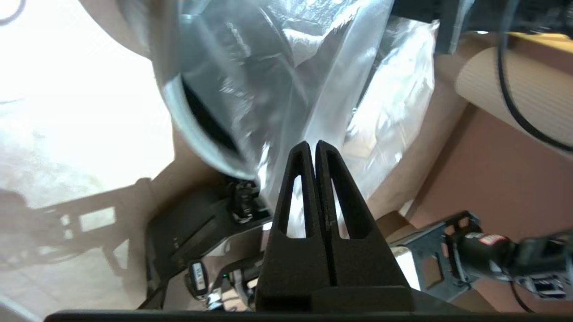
- How far is the surface at (108,157) from the surface at (463,244)?
- Around 709 millimetres, point to point.
- How far is the surface at (533,99) from the surface at (42,165)?
- Around 1038 millimetres, point to point.
- How far is the surface at (198,220) from the surface at (460,227)?
- Around 525 millimetres, point to point.
